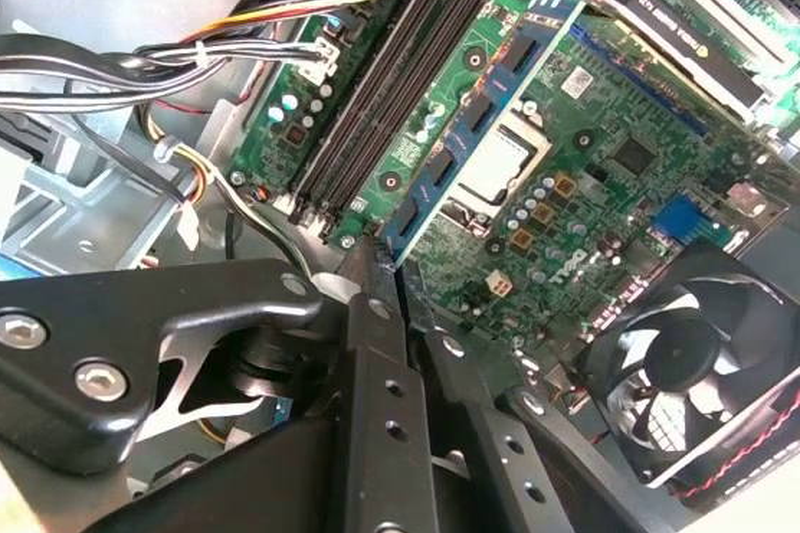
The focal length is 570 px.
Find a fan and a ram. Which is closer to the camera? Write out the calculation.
Fan: at (687, 360), depth ≈ 25.4 cm
Ram: at (476, 114), depth ≈ 16.0 cm
Compare the depths: 16.0 < 25.4
Closer to the camera: ram
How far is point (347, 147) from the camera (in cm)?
30.0
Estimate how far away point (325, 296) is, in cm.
12.8
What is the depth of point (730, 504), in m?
0.225
